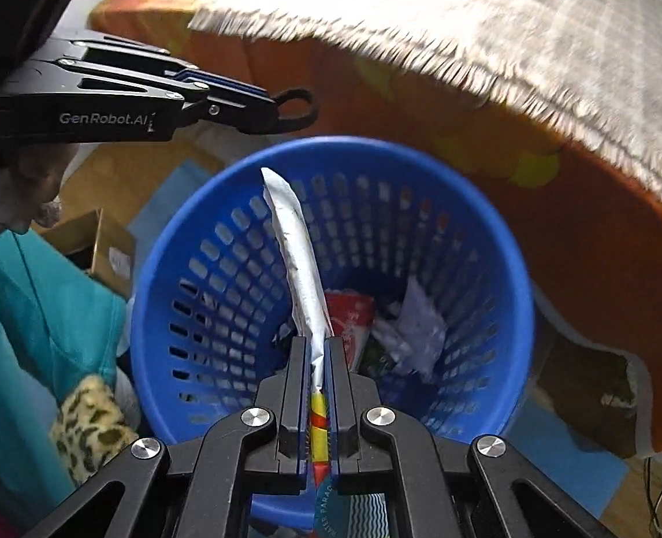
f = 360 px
**Question:** Is the point at column 339, row 104 or is the point at column 186, row 188 the farther one from the camera?
**Answer:** Given the point at column 339, row 104 and the point at column 186, row 188, the farther one from the lens is the point at column 186, row 188.

**Question:** what is distance of the point at column 564, row 186 to the camera
Answer in m. No need to be exact.
**Answer:** The camera is separated from the point at column 564, row 186 by 0.18 m.

**Question:** Let me know the depth of the round blue perforated plastic basket @ column 232, row 277. Answer in m. No need to be exact.
**Answer:** The range from the camera to the round blue perforated plastic basket @ column 232, row 277 is 0.31 m.

**Question:** Under 0.11 m from the camera, the point at column 180, row 463? True or false?
**Answer:** True

**Question:** How much distance separates the camera from the point at column 457, row 209 (m)? No need to be exact.
**Answer:** The distance from the camera to the point at column 457, row 209 is 0.22 m.

**Question:** Calculate the distance from the point at column 576, row 214 to the round blue perforated plastic basket @ column 232, row 277. Answer in m. No need to be exact.
**Answer:** The estimated distance from the round blue perforated plastic basket @ column 232, row 277 to the point at column 576, row 214 is 0.28 m.

**Question:** Work out whether the point at column 206, row 314 or the point at column 576, row 214 is the more distant one.
**Answer:** Of the pair the point at column 206, row 314 and the point at column 576, row 214, the one farther out is the point at column 206, row 314.

